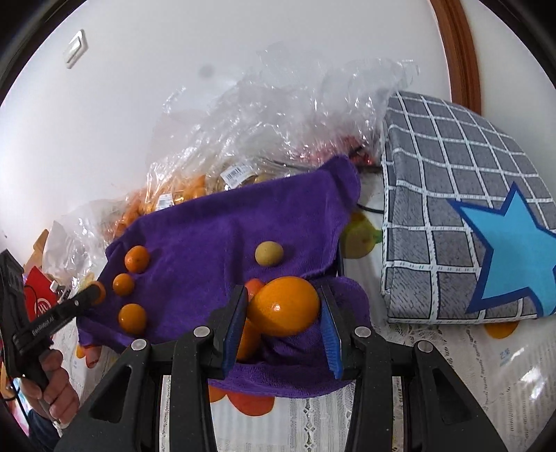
| width across the oval orange fruit near (x=284, y=308) | 3.6 centimetres. |
| width across the yellow-green fruit near (x=269, y=253) | 2.6 centimetres. |
| larger camera distance the purple towel or the oval orange fruit near (x=284, y=308) | The purple towel. |
| the yellow-green fruit near (x=269, y=253) depth | 18.7 centimetres. |
